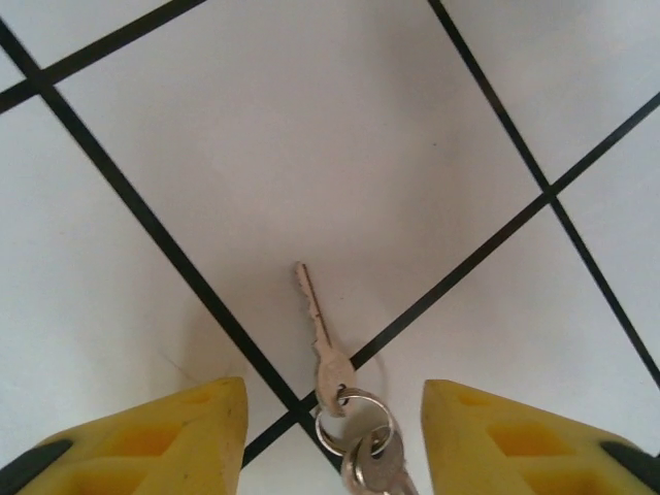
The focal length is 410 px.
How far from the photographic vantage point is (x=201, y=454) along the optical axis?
0.209 feet

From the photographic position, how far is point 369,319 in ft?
0.36

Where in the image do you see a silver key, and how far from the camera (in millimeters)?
(318, 334), 107 millimeters

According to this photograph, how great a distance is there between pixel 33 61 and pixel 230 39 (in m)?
0.04

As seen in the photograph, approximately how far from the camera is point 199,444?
6.4 cm

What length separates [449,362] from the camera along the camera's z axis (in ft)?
0.39

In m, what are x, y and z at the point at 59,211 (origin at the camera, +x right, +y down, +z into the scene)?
(-0.061, -0.009, 0.092)

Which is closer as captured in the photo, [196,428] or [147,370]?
[196,428]

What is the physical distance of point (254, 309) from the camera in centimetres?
10.3

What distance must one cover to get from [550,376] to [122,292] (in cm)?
12.6

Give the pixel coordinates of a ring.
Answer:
[353,421]

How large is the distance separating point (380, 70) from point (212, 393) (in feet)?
0.30

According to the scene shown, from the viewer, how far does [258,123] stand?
4.08 inches

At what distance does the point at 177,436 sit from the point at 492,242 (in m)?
0.10

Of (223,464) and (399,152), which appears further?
(399,152)

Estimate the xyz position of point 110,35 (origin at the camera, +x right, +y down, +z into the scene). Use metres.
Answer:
(-0.051, -0.050, 0.095)

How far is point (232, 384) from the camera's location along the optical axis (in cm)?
8.6

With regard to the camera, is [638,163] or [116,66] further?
[638,163]

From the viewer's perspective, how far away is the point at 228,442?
0.259 feet
